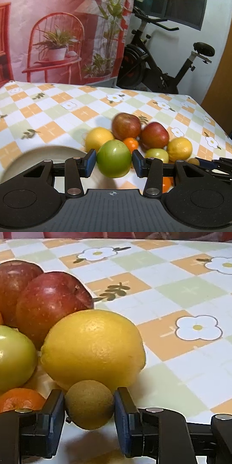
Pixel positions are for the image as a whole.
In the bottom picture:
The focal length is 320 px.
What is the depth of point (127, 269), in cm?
37.7
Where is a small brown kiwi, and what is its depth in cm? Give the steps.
Position in the image: (90, 404)
Edge pixels: (89, 380), (89, 430)
Size in the image = 430 - 380 = 50 px
True size ~ 2.3 cm
Depth = focal length * true size / size in the image = 320 * 2.3 / 50 = 14.7 cm
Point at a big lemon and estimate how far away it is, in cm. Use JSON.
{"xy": [93, 350], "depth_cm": 17.6}
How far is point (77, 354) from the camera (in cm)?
17.9
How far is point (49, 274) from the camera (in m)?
0.243
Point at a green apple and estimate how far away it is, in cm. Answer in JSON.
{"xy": [1, 358], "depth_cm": 20.1}
